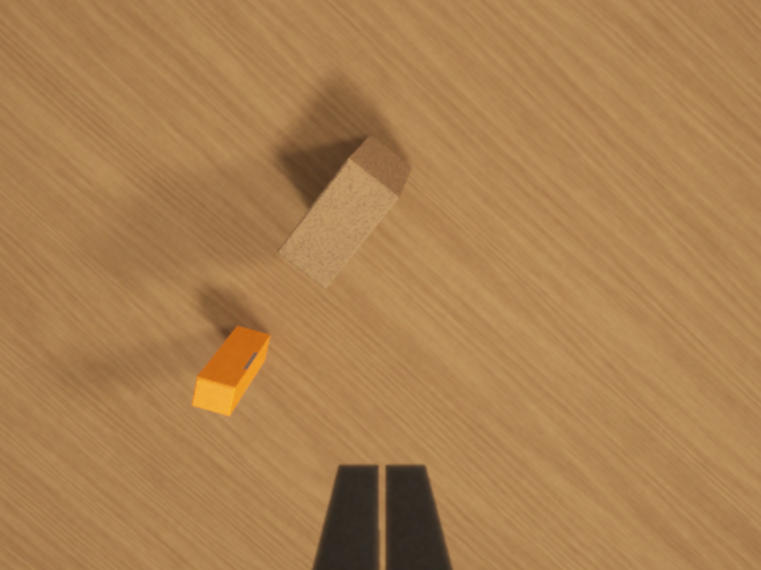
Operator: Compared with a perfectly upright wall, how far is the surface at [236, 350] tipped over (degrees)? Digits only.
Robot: 0
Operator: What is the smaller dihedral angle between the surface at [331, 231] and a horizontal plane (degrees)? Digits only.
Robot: 0
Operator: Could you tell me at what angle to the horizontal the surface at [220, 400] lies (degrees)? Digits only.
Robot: 0
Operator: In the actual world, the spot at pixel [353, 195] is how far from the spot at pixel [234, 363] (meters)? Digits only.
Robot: 0.109
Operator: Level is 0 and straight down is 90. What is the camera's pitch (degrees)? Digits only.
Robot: 71
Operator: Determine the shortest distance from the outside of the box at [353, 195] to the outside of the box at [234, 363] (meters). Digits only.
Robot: 0.064
